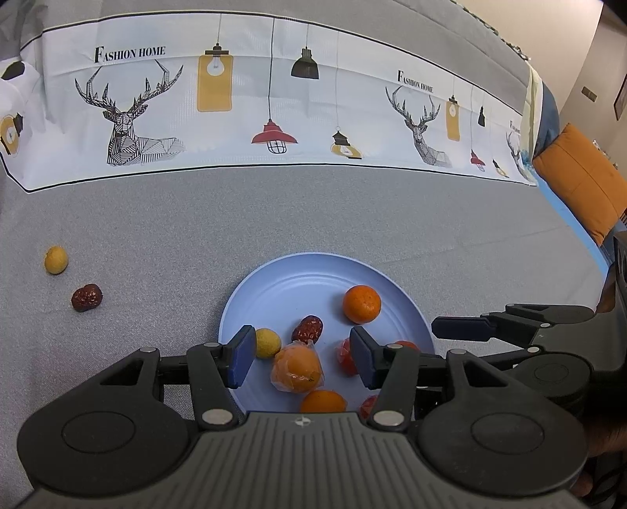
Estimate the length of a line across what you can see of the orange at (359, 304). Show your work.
True span ≈ 3.8 cm
Endpoints: (342, 304), (381, 304)
Span in the image = 381 - 342 = 39 px
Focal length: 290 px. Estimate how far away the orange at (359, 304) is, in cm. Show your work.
Distance from the camera = focal length × true span / span in the image = 290 × 3.8 / 39 = 28.3 cm
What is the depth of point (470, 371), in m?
0.080
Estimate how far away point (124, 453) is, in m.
0.041
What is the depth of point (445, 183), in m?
0.565
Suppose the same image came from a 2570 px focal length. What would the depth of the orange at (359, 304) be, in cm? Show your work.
Distance from the camera = focal length × true span / span in the image = 2570 × 3.8 / 39 = 250.4 cm
